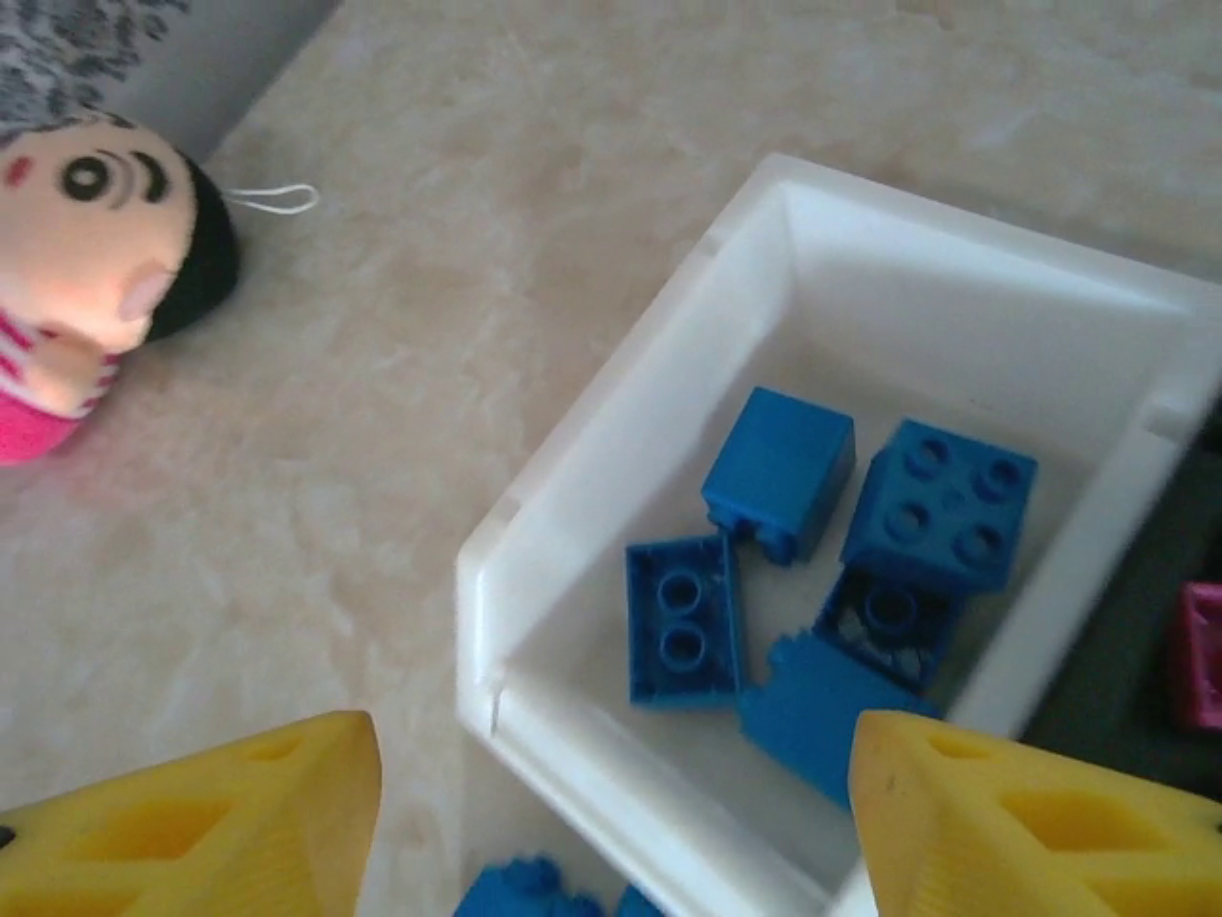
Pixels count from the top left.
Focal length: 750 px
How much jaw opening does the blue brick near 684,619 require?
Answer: I'd put it at 3.3 centimetres.
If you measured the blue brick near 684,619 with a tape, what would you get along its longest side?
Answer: About 4.8 centimetres.
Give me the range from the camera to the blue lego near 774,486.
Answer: It's 21.6 centimetres away.
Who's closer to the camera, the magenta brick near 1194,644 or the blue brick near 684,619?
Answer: That's the magenta brick.
